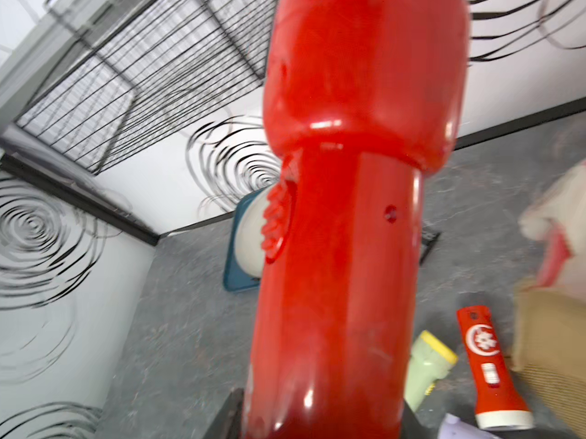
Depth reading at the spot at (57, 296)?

28.0 inches.

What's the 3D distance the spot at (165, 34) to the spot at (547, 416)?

23.5 inches.

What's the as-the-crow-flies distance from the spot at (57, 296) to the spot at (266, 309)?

33.0 inches.

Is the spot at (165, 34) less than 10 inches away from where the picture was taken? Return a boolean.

False

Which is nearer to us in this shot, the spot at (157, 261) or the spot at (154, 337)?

The spot at (154, 337).

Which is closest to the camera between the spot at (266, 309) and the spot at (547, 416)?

The spot at (266, 309).

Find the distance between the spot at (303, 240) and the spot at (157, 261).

33.2 inches.

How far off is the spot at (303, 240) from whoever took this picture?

2.4 inches.

